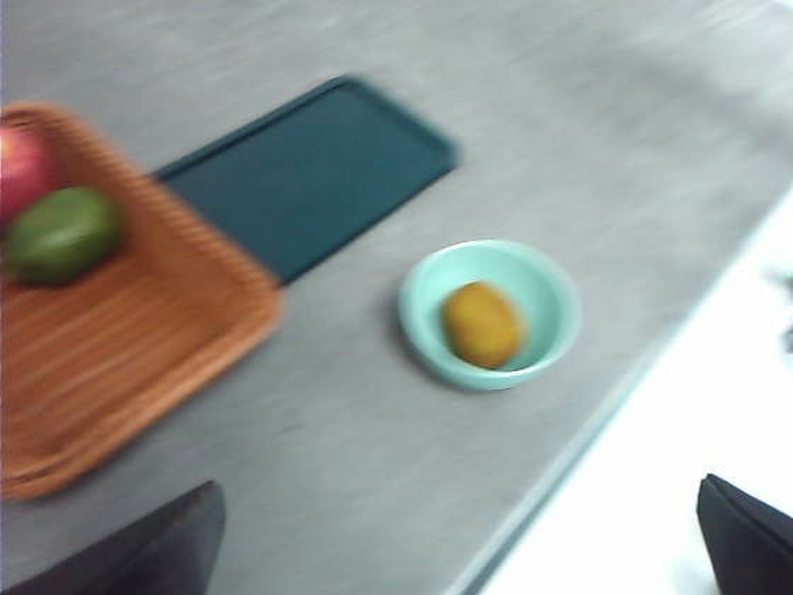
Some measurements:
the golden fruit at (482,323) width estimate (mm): 54
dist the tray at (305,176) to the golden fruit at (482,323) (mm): 234
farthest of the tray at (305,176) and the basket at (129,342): tray
